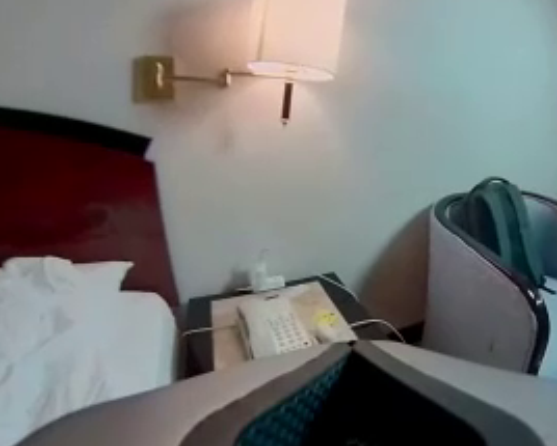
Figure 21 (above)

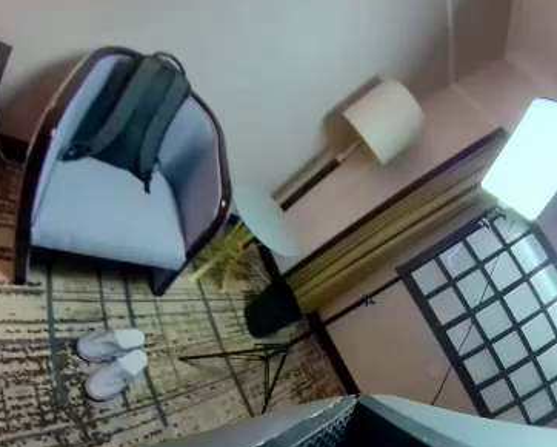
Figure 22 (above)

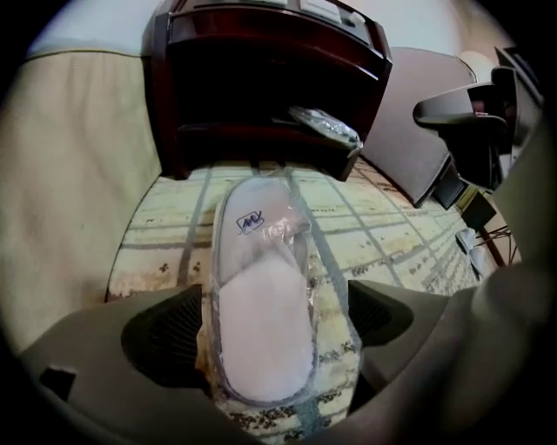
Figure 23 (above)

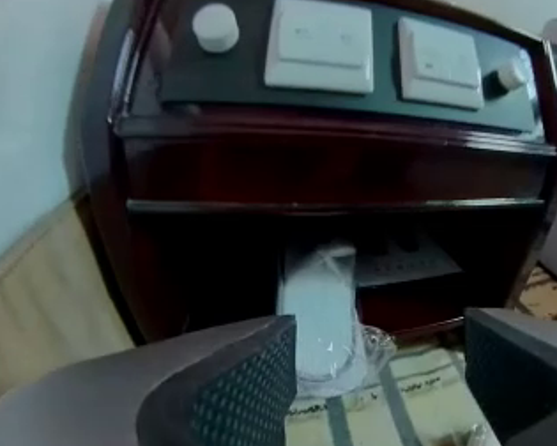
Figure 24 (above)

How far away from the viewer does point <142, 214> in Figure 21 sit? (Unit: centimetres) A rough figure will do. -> 94 cm
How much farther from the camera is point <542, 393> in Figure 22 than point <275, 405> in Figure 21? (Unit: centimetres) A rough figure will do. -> 58 cm
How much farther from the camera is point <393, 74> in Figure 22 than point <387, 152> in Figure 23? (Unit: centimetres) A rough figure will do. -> 90 cm
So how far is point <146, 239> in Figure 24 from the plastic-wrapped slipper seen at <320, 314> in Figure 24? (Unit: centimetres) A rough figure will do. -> 19 cm
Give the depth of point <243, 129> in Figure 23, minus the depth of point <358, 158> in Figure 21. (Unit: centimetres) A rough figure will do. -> -81 cm
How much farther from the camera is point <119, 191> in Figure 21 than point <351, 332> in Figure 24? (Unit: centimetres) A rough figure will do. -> 62 cm
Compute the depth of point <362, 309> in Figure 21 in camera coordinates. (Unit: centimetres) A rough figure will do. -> 90 cm
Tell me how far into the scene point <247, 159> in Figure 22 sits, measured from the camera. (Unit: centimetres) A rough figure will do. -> 166 cm
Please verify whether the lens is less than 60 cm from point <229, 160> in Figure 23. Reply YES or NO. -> YES
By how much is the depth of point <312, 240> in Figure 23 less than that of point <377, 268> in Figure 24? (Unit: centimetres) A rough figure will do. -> 21 cm
